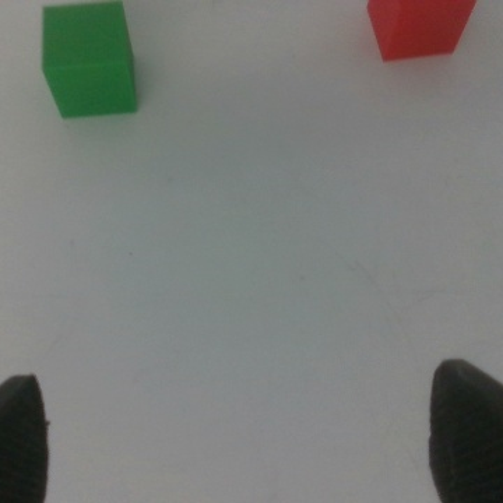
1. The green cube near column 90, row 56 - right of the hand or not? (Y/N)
N
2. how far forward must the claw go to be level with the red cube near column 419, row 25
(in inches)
13.3 inches
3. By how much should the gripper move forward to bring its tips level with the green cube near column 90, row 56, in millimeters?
305 millimeters
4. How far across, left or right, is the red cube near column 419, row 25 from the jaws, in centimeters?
12.4 centimeters to the right
